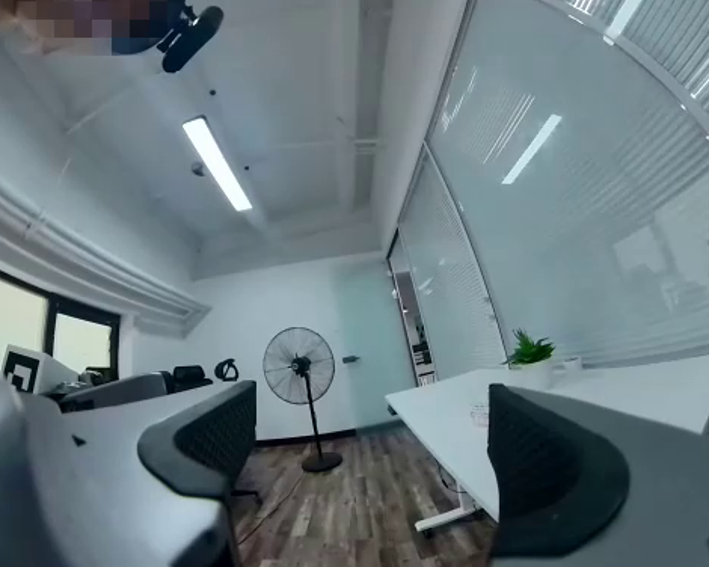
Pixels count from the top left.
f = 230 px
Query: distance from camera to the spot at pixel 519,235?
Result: Looks like 31.3 in.
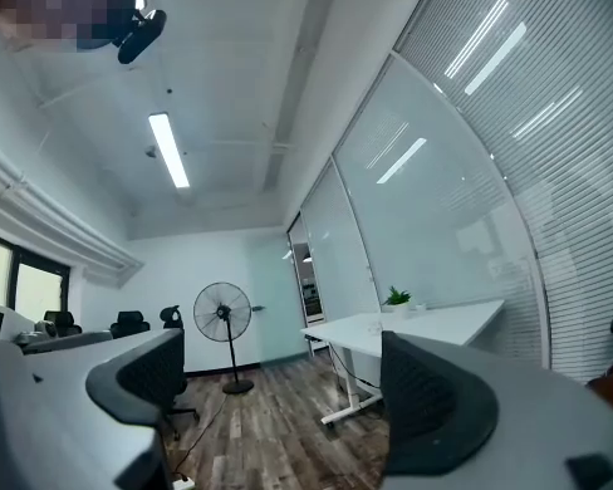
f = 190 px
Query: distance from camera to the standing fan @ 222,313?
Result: Looks like 88.4 in.
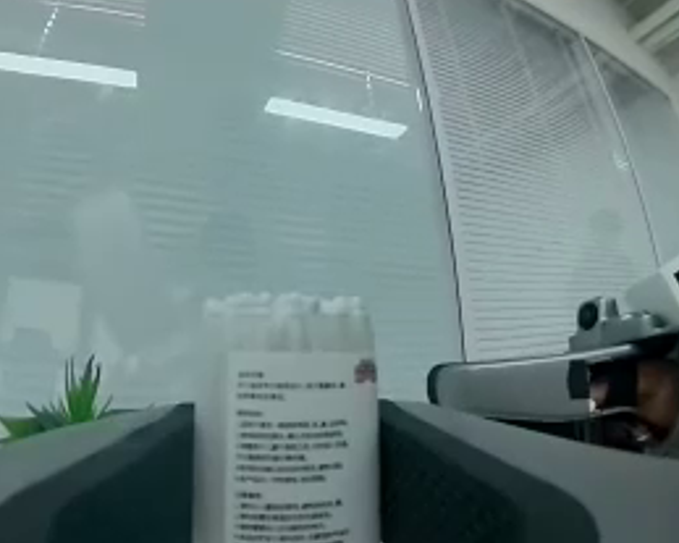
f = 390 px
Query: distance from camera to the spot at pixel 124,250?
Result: Looks like 22.7 in.
